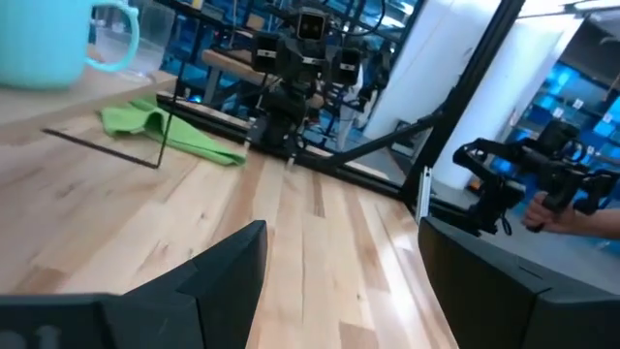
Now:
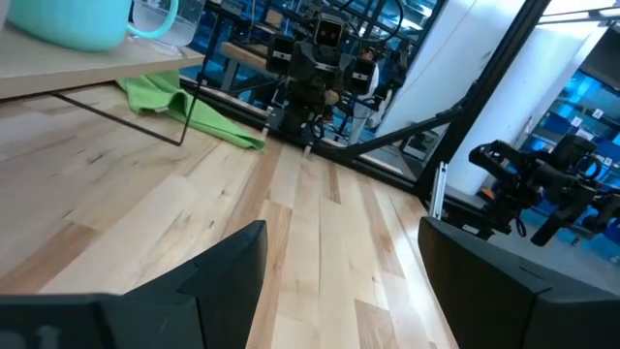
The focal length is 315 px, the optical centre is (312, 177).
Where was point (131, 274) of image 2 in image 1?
hidden
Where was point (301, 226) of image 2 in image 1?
[284, 246]
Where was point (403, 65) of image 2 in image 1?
[386, 66]
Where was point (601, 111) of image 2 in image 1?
[581, 102]
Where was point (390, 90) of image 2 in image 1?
[375, 91]
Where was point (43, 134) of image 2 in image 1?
[7, 168]
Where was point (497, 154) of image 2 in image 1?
[480, 152]
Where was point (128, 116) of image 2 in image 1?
[102, 140]
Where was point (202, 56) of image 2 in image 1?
[175, 77]
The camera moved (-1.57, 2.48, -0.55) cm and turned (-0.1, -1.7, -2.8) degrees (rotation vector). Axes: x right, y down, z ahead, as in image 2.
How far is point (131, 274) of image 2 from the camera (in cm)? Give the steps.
Match in image 1: hidden, so can't triangulate
Depth by eye ≈ 26.6 cm
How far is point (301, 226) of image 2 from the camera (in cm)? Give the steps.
Match in image 1: (284, 246)
Lens distortion: small
Corrected for the turn = (284, 246) rotated by (0.1, 1.7, 2.8) degrees = (290, 244)
Shift in y = 244 - 226 = 18 px
Pixels from centre = 244 - 177 = 67 px
Depth = (focal length * move down - pixels from centre * move ahead) / shift = (315 * 2.48 - 67 * (-0.55)) / 18 = (781.2 - (-36.85)) / 18 = 818.05 / 18 = 45.4 cm
